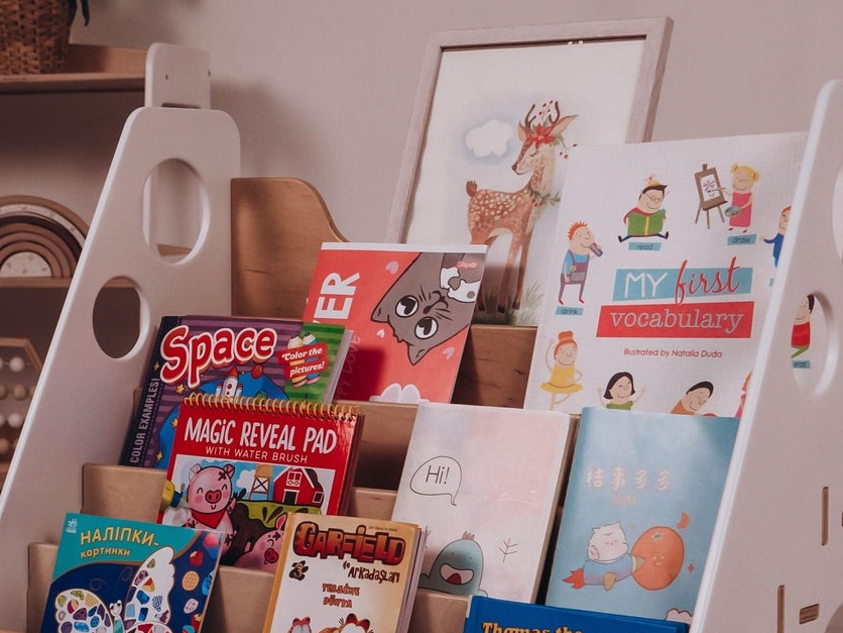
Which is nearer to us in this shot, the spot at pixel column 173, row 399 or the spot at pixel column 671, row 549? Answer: the spot at pixel column 671, row 549
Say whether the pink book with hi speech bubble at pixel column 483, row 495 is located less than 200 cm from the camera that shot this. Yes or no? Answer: no
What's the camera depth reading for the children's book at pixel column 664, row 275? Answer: around 254 cm
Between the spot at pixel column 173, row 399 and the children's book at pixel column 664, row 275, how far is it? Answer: around 61 cm
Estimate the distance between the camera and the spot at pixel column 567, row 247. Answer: around 262 cm
